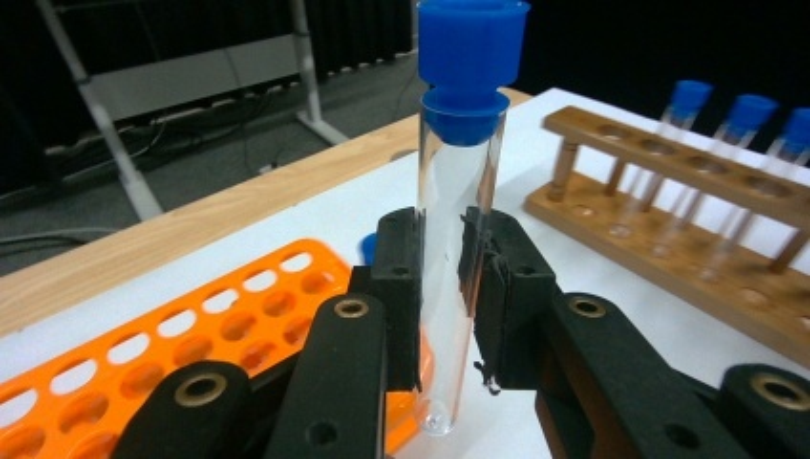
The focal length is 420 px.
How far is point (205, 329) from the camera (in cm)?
20.2
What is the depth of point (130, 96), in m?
1.38
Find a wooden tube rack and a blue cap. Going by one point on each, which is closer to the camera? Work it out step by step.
Wooden tube rack: pixel (755, 295), depth ≈ 26.0 cm
Blue cap: pixel (470, 29), depth ≈ 4.9 cm
Compare the depths: 4.9 < 26.0
Closer: blue cap
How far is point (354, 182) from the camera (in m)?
0.39
